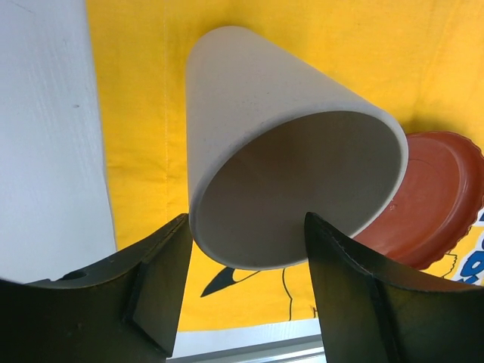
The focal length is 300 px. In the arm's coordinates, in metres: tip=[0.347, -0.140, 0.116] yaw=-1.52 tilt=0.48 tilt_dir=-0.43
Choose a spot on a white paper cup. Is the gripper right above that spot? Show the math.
White paper cup: at (286, 144)
Spot straight below the gripper: (246, 217)
Offset right in the image ≈ 0.035 m
Offset up in the image ≈ 0.023 m
Image right, in the arm's axes = (cos(yaw), sin(yaw)) = (cos(-1.52), sin(-1.52)) = (0.051, -0.999)
Image up, in the arm's axes = (-sin(yaw), cos(yaw)) = (0.999, 0.051)
Move = offset right * image right + offset up * image up = 0.035 * (0.051, -0.999) + 0.023 * (0.999, 0.051) = (0.025, -0.034) m
New position = tip + move = (0.347, -0.140) + (0.025, -0.034) = (0.372, -0.174) m
Length of the move = sqrt(0.025^2 + (-0.034)^2) = 0.042 m
Lined up (within 0.02 m)? 0.042 >= 0.02, so no
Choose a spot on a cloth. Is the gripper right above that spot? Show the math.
Cloth: at (409, 56)
Spot straight below the gripper: (246, 217)
Offset right in the image ≈ 0.150 m
Offset up in the image ≈ 0.070 m
Image right, in the arm's axes = (cos(yaw), sin(yaw)) = (cos(-1.52), sin(-1.52)) = (0.051, -0.999)
Image up, in the arm's axes = (-sin(yaw), cos(yaw)) = (0.999, 0.051)
Move = offset right * image right + offset up * image up = 0.150 * (0.051, -0.999) + 0.070 * (0.999, 0.051) = (0.078, -0.146) m
New position = tip + move = (0.347, -0.140) + (0.078, -0.146) = (0.425, -0.286) m
Length of the move = sqrt(0.078^2 + (-0.146)^2) = 0.166 m
Lined up (within 0.02 m)? 0.166 >= 0.02, so no
